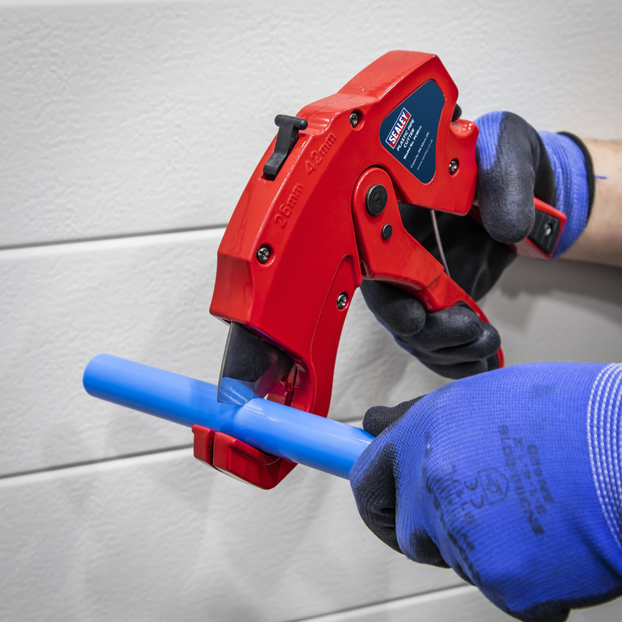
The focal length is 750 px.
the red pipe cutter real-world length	231 millimeters
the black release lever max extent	32 millimeters
